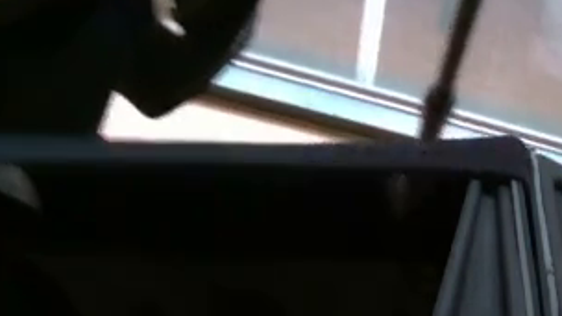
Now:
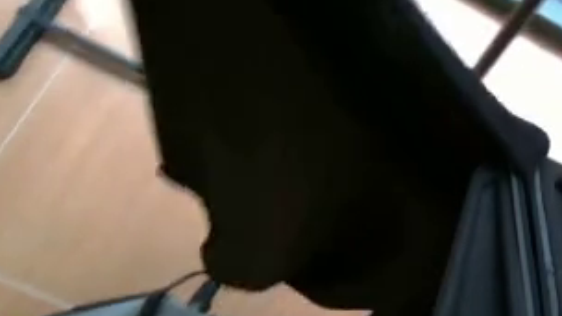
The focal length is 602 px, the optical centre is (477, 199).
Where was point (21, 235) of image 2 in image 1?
out of view
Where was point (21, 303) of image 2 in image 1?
out of view
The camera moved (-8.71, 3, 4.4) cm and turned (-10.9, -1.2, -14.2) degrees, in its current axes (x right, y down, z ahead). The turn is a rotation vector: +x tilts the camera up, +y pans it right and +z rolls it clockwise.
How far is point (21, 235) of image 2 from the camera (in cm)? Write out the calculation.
In image 1: out of view, so can't triangulate
Depth by eye ≈ 103.4 cm
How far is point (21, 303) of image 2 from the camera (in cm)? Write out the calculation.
In image 1: out of view, so can't triangulate
Depth by eye ≈ 100.7 cm
